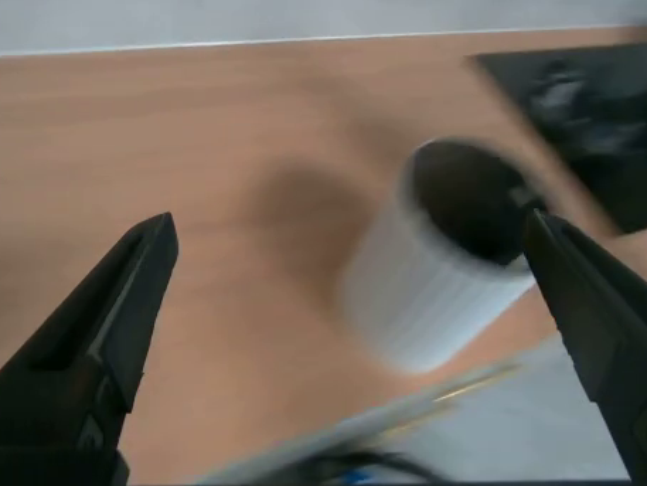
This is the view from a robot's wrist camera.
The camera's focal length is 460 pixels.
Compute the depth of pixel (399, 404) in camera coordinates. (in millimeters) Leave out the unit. 465
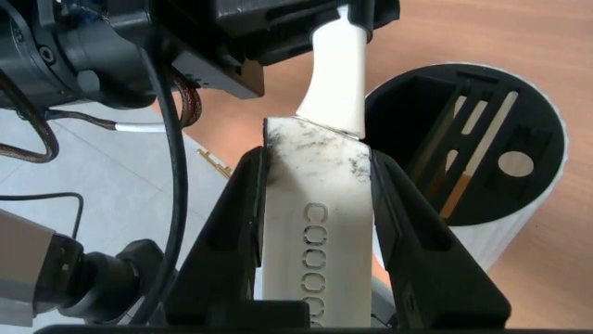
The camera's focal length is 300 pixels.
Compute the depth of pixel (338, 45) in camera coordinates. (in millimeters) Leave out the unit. 129
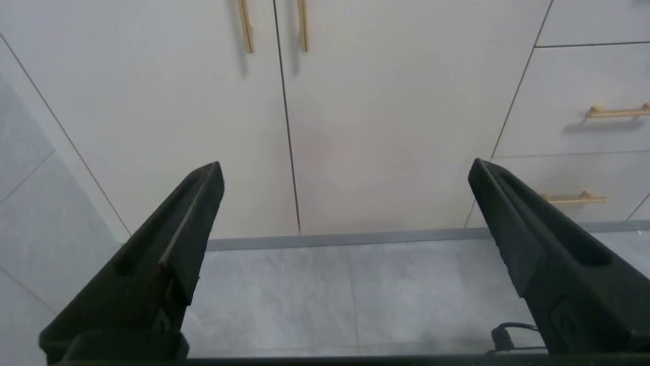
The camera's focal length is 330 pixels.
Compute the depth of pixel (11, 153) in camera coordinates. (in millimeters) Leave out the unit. 504
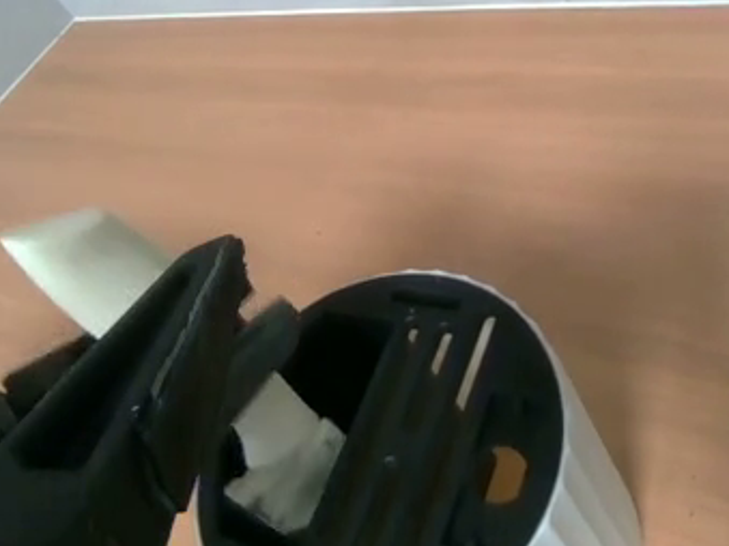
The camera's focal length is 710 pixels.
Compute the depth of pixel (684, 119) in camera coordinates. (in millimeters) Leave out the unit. 528
